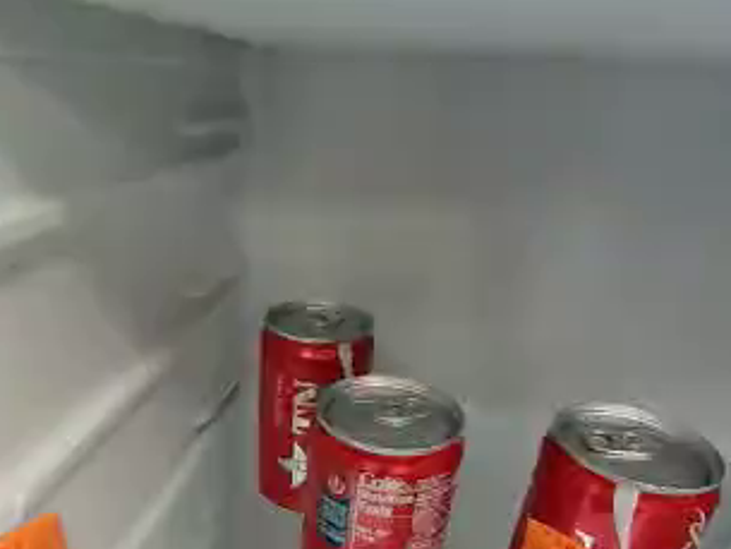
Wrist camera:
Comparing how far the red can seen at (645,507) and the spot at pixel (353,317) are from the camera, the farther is the spot at pixel (353,317).
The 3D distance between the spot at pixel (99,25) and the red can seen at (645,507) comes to 0.251 m.
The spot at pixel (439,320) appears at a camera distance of 0.409 m.
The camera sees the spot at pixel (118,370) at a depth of 0.246 m.
